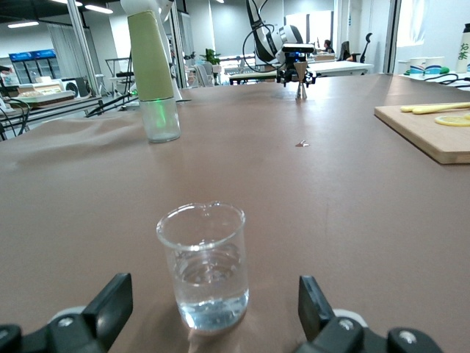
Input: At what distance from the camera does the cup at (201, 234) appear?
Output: Approximately 18 cm.
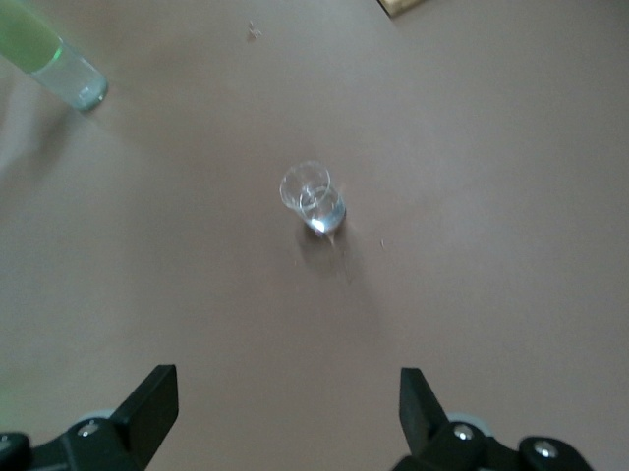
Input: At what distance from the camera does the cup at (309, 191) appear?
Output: Approximately 41 cm.
